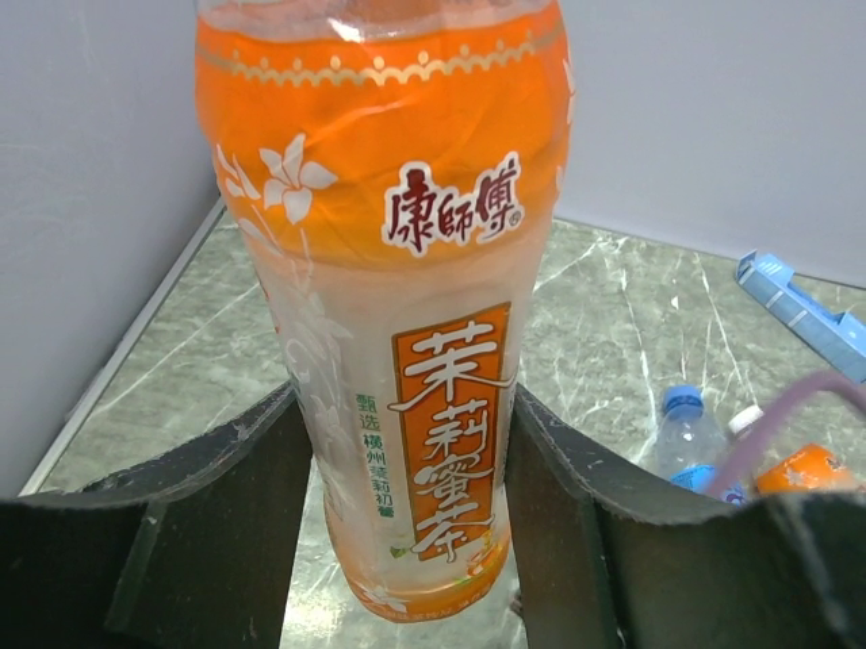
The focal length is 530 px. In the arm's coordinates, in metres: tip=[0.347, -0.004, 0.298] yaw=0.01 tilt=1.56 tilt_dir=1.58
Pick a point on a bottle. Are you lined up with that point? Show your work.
Bottle: at (693, 442)
Going straight down, the gripper lands at: (366, 605)
Offset right in the picture ~ 0.281 m
Offset up in the picture ~ 0.142 m
Picture right, in the arm's axes = (cos(yaw), sin(yaw)) = (cos(0.01), sin(0.01)) = (1.000, 0.010)
Picture up, in the arm's axes = (-sin(yaw), cos(yaw)) = (-0.010, 1.000)
Move = offset right * picture right + offset up * picture up = 0.281 * (1.000, 0.010) + 0.142 * (-0.010, 1.000) = (0.280, 0.145) m
New position = tip + move = (0.347, -0.004) + (0.280, 0.145) = (0.627, 0.141) m
Distance to move = sqrt(0.280**2 + 0.145**2) = 0.315 m
Lined up (within 0.02 m)? 0.315 >= 0.02, so no
